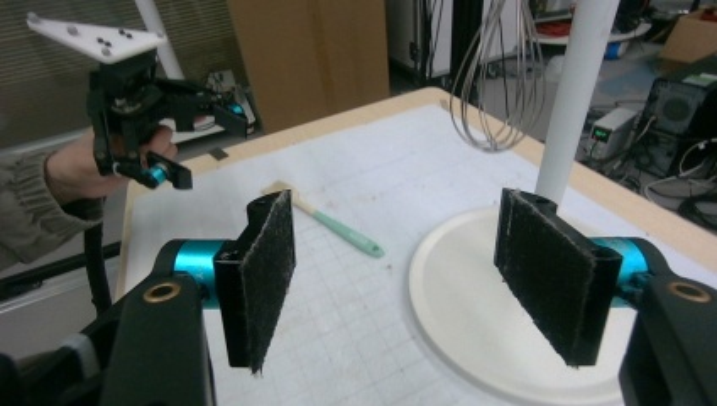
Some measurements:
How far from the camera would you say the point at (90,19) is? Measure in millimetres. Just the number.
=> 1983
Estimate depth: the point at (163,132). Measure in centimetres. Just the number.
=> 34.6
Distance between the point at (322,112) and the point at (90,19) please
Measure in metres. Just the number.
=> 1.359
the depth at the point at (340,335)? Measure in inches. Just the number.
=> 12.5
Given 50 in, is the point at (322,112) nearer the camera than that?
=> No.
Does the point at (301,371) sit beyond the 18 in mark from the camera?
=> No.
